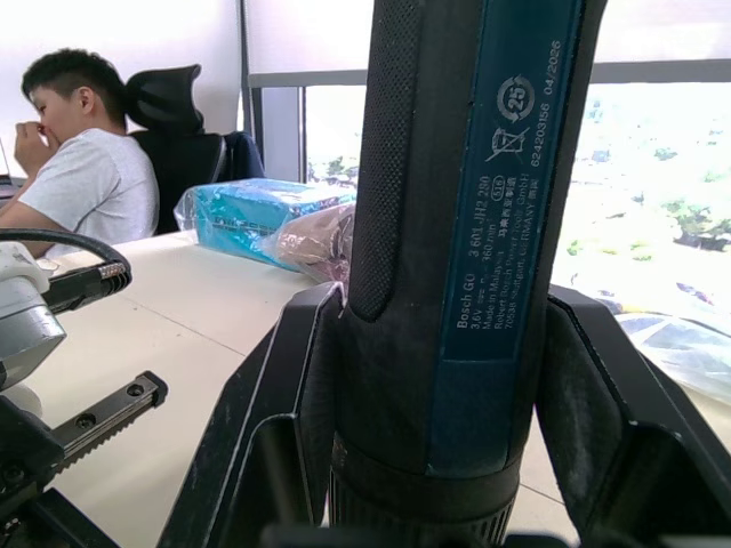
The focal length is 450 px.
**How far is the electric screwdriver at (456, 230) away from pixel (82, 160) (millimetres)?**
1117 millimetres

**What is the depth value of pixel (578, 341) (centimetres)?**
6.8 centimetres

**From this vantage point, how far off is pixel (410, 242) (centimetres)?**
6.7 centimetres

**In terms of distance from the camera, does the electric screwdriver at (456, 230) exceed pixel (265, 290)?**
no

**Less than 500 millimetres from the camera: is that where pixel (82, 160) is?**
no

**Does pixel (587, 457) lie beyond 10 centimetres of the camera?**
no

